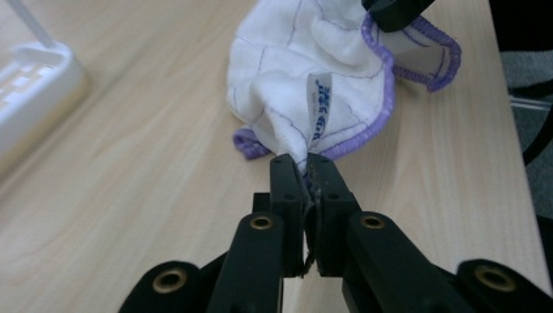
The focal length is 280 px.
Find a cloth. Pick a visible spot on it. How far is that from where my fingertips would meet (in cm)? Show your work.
Where the fingertips would meet: at (300, 175), depth ≈ 11.4 cm
Cloth: at (309, 43), depth ≈ 18.4 cm
Ahead = object depth - fingertip depth = 18.4 - 11.4 = 7.0 cm
Right of the fingertips ≈ 1.2 cm
Down from the fingertips ≈ -8.1 cm
Total distance = sqrt(ahead^2 + right^2 + down^2) = sqrt(7.0^2 + 1.2^2 + (-8.1)^2) = 10.8 cm
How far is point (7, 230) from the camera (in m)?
0.157
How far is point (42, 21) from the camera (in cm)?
29.1
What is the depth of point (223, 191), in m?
0.166
